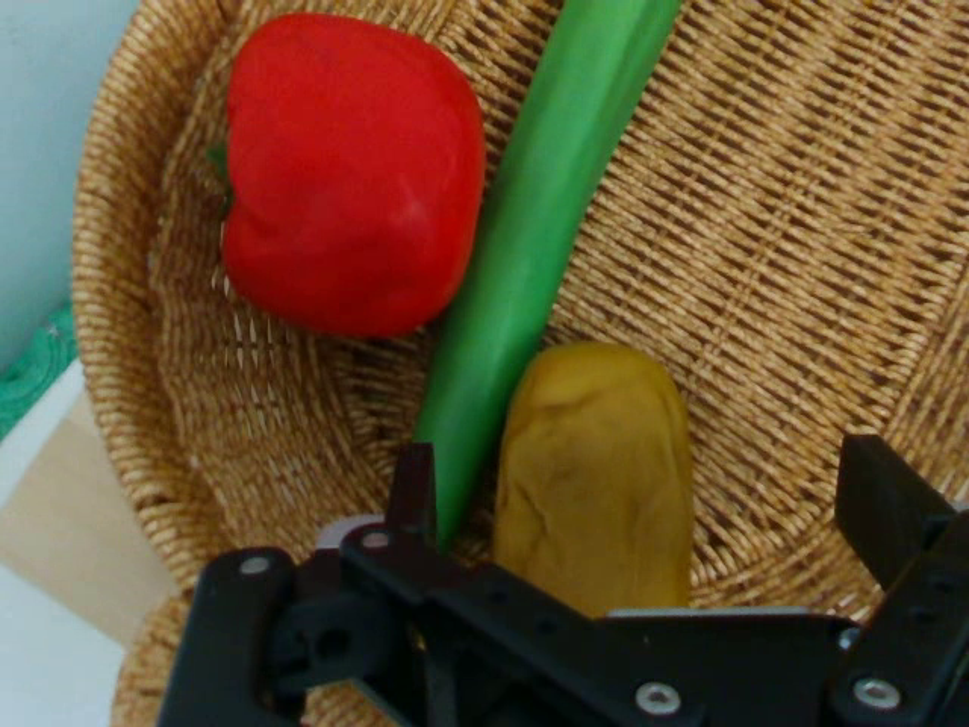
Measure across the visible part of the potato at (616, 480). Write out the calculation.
True size: about 4.5 cm
Opposite edges: (497, 476), (692, 483)
Size in the image = sqrt((692 - 497)^2 + (483 - 476)^2) = 195 px
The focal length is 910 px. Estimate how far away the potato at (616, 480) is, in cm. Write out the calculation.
Depth = focal length * true size / size in the image = 910 * 4.5 / 195 = 21.0 cm
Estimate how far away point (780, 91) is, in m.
0.283
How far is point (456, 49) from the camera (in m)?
0.285
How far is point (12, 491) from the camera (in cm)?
26.6
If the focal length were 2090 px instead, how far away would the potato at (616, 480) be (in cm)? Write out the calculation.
Depth = focal length * true size / size in the image = 2090 * 4.5 / 195 = 48.2 cm
